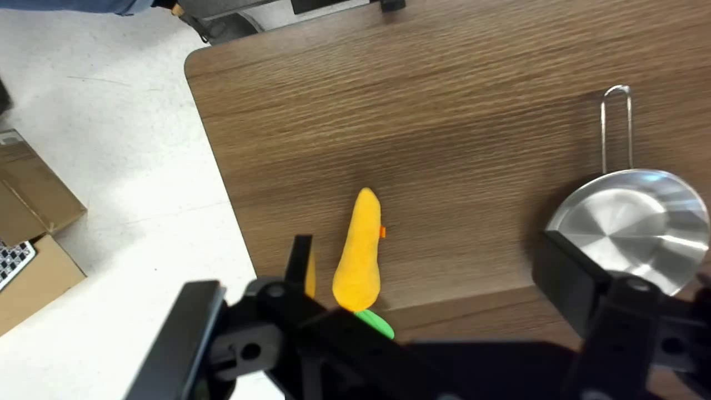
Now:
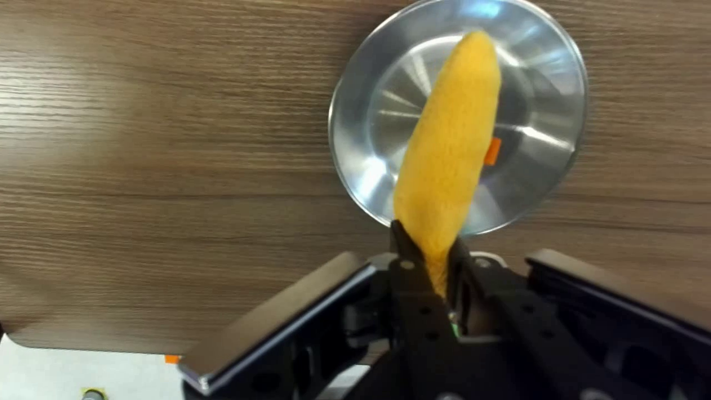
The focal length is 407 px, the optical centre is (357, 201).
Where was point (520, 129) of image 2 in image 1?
[659, 237]
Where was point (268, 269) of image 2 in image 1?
hidden
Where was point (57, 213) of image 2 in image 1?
hidden
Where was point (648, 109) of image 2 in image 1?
out of view
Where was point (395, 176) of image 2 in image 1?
hidden
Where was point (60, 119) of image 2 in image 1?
hidden
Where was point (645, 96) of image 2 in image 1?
out of view
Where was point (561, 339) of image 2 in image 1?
on the gripper
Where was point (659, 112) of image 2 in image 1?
out of view
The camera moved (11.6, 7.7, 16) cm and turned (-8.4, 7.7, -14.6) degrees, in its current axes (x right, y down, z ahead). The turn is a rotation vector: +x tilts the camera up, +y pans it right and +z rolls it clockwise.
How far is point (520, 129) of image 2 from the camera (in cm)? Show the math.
Match in image 1: (659, 237)
Lens distortion: small
Corrected for the turn = (659, 237) rotated by (8.4, -7.7, 14.6) degrees = (569, 239)
Shift in y = 239 - 129 = 110 px
Pixels from centre = 239 - 201 = 38 px
Depth = (focal length * move down - pixels from centre * move ahead) / shift = (407 * 7.7 - 38 * 16) / 110 = (3133.9 - 608) / 110 = 2525.9 / 110 = 23.0 cm
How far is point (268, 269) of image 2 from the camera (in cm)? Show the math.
Match in image 1: hidden, so can't triangulate
Estimated depth ≈ 29.8 cm
